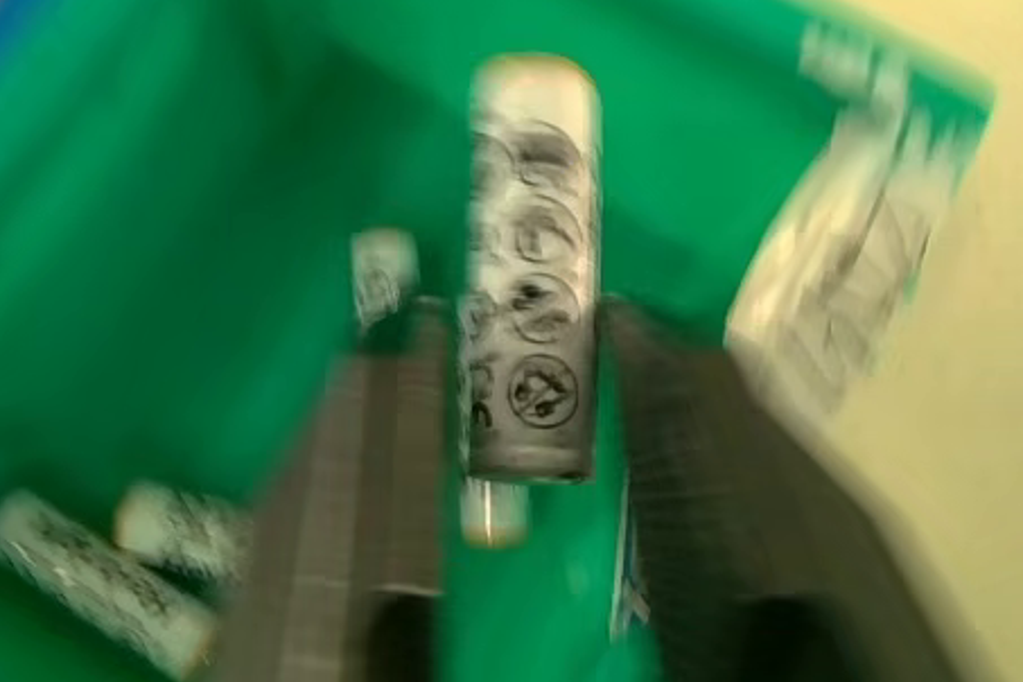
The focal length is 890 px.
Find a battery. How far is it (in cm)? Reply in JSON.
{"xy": [529, 269], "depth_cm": 9.8}
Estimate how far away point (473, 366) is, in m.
0.10
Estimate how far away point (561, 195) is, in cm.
10.0
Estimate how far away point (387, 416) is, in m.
0.07
